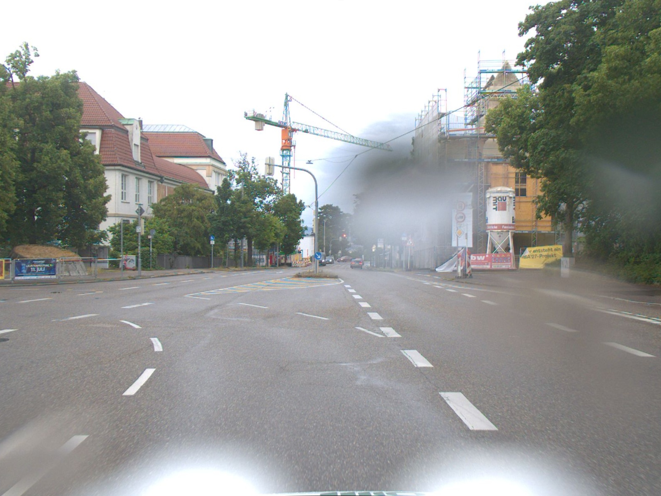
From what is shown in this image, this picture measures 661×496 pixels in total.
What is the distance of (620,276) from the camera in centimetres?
2895

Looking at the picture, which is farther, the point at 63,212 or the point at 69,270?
the point at 63,212

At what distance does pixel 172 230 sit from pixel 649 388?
187 ft

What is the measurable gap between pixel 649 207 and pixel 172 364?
2189 cm

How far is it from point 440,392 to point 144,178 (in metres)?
64.6

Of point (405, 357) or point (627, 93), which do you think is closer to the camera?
point (405, 357)

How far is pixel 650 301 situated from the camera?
742 inches

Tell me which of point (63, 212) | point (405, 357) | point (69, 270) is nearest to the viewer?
point (405, 357)

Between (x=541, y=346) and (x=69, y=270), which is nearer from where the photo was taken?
(x=541, y=346)

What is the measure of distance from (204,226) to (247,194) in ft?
38.9

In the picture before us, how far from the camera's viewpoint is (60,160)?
40.5 metres

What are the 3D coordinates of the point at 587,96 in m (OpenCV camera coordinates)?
(9.39, -5.27, 24.26)

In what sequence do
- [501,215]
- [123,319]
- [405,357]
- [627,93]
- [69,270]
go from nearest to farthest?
[405,357] → [123,319] → [627,93] → [69,270] → [501,215]

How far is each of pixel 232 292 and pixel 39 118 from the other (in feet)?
86.4

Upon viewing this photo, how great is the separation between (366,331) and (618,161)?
14704 mm

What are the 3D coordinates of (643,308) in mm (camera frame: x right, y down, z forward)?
(8086, 1485, 17141)

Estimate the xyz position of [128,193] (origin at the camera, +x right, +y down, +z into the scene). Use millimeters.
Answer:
(-19300, -5006, 63952)

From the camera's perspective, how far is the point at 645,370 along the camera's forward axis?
28.3 ft

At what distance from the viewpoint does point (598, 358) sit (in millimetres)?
9408

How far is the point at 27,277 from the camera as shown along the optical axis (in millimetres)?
30249

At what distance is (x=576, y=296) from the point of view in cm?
2095

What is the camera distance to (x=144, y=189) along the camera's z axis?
223 ft

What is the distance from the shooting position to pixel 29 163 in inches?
1660
